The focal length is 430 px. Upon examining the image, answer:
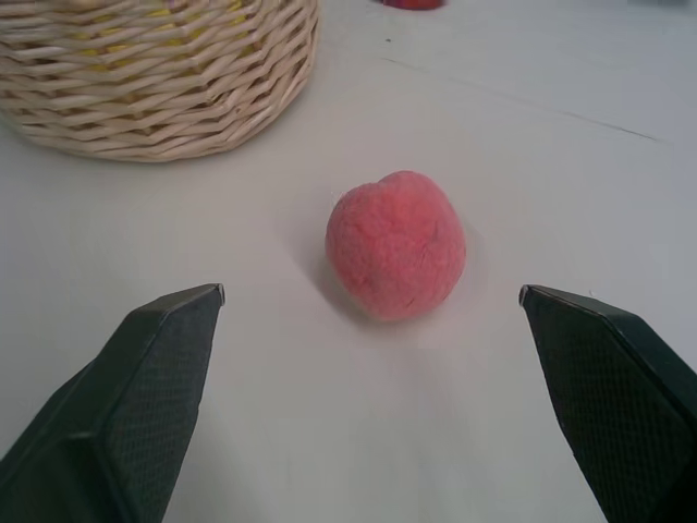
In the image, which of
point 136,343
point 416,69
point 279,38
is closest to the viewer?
point 136,343

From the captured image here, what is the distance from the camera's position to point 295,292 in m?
0.204

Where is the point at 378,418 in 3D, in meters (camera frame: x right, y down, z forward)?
(0.015, 0.065, 0.174)

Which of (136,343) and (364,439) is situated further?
(364,439)

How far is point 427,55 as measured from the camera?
0.323 m

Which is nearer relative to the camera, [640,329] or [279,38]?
[640,329]

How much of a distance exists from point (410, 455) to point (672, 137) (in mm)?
279

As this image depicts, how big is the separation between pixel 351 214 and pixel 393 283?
32 millimetres

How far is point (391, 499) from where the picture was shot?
15.8 cm

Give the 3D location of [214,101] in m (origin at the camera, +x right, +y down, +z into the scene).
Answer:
(-0.064, -0.078, 0.215)

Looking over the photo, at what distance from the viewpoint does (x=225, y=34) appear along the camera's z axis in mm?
191

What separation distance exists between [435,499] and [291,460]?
0.181 ft

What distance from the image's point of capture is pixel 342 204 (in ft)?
0.565

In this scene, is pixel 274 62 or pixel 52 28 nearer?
pixel 52 28

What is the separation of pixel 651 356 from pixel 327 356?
0.137 m

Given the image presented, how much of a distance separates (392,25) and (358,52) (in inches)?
1.85

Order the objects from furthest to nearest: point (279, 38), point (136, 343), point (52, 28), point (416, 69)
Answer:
point (416, 69)
point (279, 38)
point (52, 28)
point (136, 343)

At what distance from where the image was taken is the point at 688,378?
0.062 metres

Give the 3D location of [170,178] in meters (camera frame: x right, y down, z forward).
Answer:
(-0.095, -0.045, 0.239)

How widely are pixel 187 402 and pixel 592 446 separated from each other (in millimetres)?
72

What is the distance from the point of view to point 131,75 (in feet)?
0.621

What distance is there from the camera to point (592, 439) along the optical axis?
0.239 ft

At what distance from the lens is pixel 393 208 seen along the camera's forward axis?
165 millimetres
